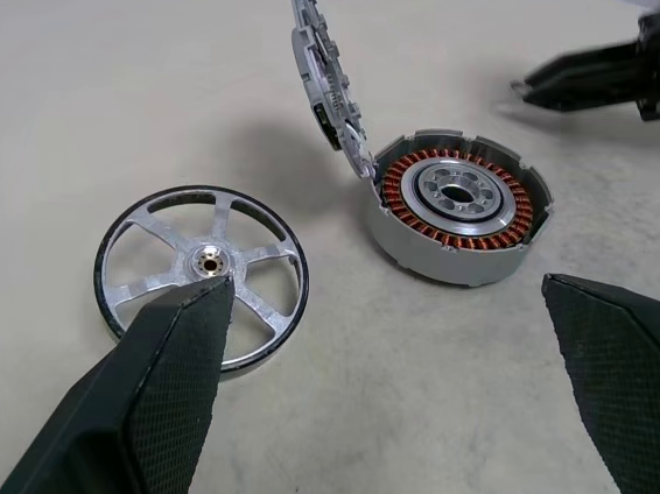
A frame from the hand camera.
true distance the point at <106, 367> to the point at <515, 224> (cm): 19
straight-line distance the point at <597, 71> to the point at <525, 461> (cm): 23
the point at <106, 367> z distance from camera (cm): 6
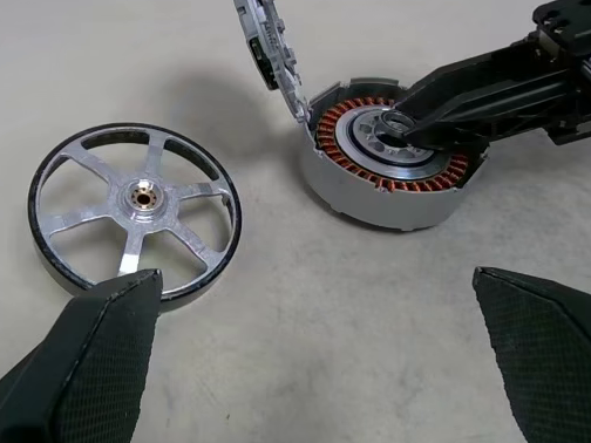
true distance the point at <278, 411> to the point at <455, 250> (cm): 11
straight-line distance the point at <392, 382> to the point at <395, 145> (cm): 11
the point at <392, 382> z distance from camera (cm): 17
